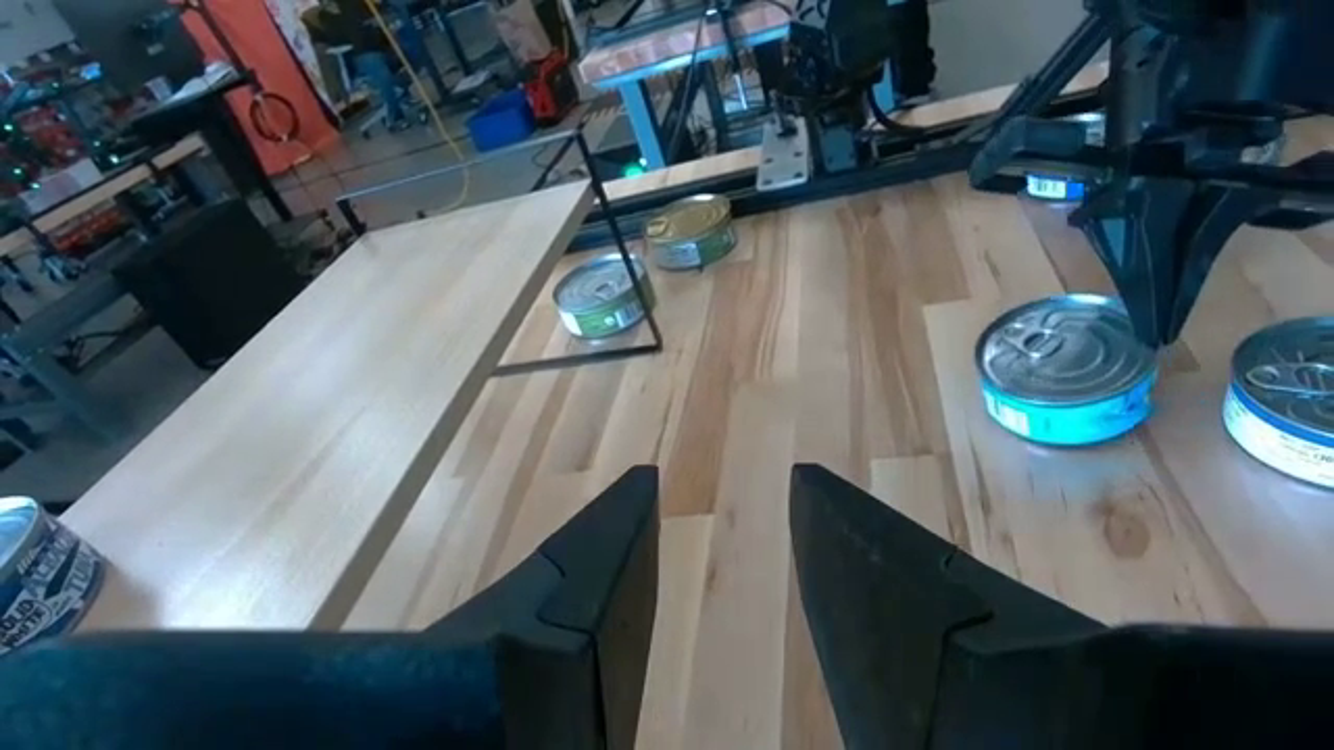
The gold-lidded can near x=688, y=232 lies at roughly 61.8 centimetres from the camera.
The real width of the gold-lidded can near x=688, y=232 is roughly 7.8 centimetres.
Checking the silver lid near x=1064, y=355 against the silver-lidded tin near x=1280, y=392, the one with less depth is the silver-lidded tin.
